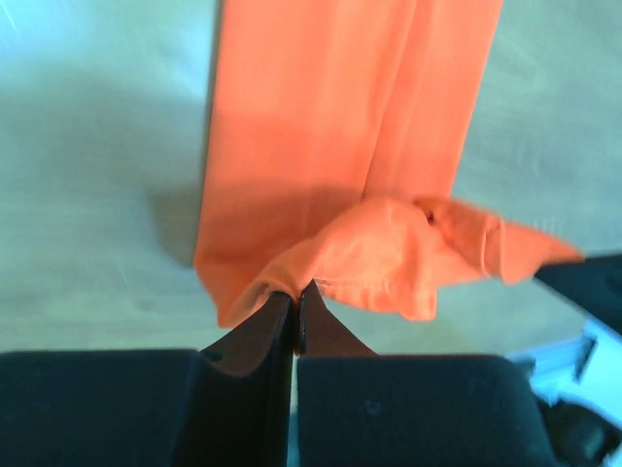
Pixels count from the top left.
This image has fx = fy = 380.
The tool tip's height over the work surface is 0.099 metres.
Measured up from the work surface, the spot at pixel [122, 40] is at 0.000 metres.
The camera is 0.213 metres above the work surface.
